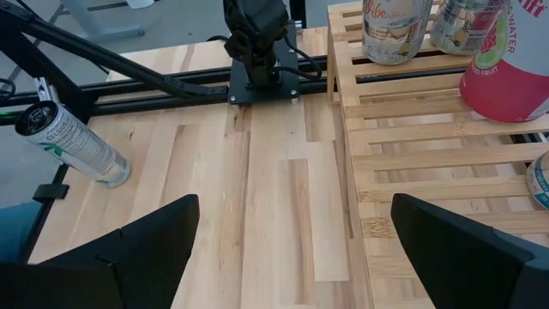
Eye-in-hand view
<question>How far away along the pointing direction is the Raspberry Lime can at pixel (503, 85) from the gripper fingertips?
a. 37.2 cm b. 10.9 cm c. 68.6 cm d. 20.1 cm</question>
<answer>b</answer>
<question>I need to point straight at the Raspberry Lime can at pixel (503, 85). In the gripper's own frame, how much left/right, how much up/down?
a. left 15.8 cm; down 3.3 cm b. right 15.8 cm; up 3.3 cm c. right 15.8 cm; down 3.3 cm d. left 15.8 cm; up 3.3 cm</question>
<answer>b</answer>
